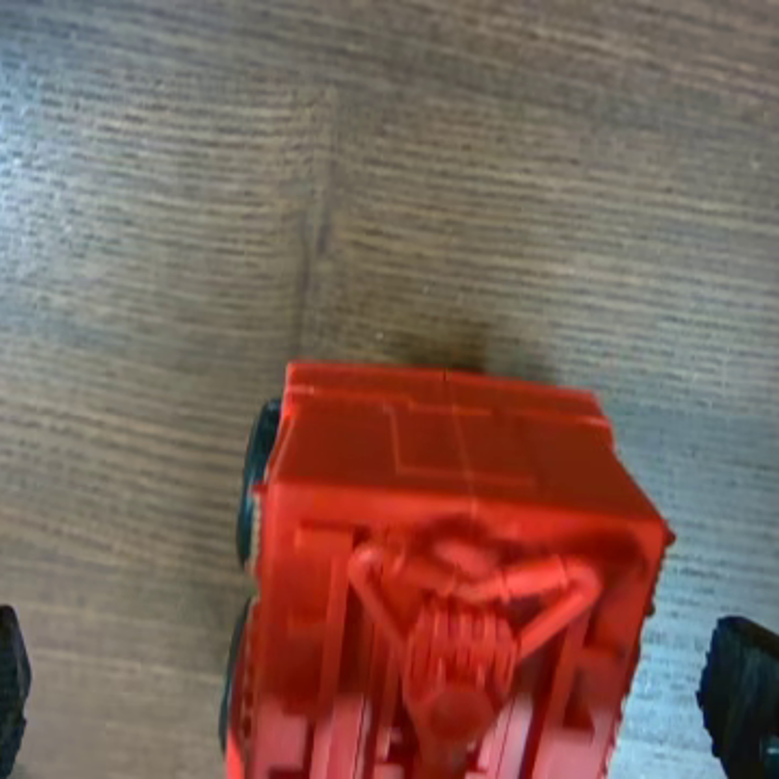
Input: How far left/right, up/down and in/out from the fingertips is the red toy at (457,537), in metres? Format: JSON Positive means right and up and forward.
Output: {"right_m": 0.009, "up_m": 0.025, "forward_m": -0.009}
